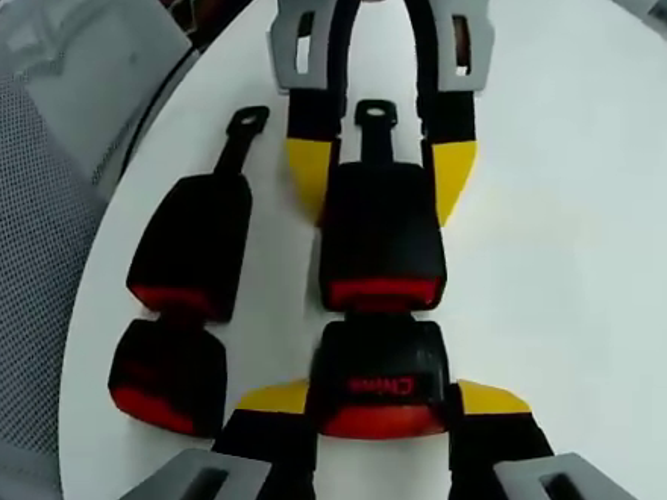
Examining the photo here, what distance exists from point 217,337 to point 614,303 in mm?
225

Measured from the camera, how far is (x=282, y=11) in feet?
0.351

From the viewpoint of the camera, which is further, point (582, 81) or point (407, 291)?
point (582, 81)

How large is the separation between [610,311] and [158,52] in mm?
444

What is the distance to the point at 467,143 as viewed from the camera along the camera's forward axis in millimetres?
135

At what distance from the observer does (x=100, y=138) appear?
0.220m

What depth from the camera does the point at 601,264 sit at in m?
0.151

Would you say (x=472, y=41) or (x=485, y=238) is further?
(x=485, y=238)

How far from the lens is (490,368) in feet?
0.437

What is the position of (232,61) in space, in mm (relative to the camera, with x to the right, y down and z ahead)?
(-110, -190, 280)

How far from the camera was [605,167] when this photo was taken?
18.9cm

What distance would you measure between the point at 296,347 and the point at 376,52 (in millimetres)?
275

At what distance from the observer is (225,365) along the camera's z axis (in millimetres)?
134

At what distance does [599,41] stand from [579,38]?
0.070 meters

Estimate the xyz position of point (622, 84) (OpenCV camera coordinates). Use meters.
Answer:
(0.387, -0.223, 0.261)

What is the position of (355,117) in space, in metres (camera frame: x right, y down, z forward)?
(0.014, -0.090, 0.207)

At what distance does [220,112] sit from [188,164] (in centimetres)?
5.8

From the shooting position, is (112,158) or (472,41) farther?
(112,158)

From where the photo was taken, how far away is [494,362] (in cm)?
13.4

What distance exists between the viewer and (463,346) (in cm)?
14.0

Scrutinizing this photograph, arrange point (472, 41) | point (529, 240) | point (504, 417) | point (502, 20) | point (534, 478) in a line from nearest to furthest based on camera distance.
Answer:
point (534, 478)
point (504, 417)
point (472, 41)
point (529, 240)
point (502, 20)

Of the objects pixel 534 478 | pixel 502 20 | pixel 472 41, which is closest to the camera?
pixel 534 478

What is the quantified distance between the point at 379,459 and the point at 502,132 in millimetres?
229
